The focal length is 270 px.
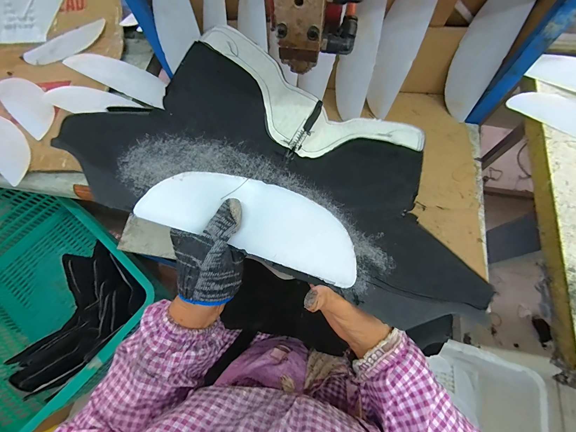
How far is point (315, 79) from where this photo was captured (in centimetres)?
50.0

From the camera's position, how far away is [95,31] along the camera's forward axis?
586mm

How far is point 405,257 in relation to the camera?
253mm

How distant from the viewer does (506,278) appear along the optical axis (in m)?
1.14

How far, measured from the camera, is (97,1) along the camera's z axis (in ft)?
2.00

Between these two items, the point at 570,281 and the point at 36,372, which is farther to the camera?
the point at 36,372

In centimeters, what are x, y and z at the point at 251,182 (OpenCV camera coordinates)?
(-3.9, -3.5, 28.8)

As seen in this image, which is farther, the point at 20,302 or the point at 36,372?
the point at 20,302

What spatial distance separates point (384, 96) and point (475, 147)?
0.21 metres

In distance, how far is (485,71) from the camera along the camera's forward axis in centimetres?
48.0

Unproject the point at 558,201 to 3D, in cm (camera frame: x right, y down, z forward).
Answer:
(42.3, -2.3, 42.6)

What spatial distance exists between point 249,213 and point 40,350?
2.163 ft

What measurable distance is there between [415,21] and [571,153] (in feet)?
1.10

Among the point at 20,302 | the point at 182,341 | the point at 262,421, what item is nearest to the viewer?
the point at 262,421

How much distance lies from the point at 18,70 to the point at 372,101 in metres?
0.76

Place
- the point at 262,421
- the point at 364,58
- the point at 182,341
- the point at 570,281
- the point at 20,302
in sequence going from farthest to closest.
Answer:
the point at 20,302
the point at 364,58
the point at 570,281
the point at 182,341
the point at 262,421

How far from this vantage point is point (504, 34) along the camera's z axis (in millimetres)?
438

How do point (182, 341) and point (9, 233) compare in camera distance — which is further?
point (9, 233)

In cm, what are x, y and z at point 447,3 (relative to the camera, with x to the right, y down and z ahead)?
(25.5, -33.9, 43.4)

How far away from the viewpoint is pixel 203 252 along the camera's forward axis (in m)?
0.26

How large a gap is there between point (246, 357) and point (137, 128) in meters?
0.36

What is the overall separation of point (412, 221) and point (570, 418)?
4.037 feet

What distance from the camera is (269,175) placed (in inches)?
11.49
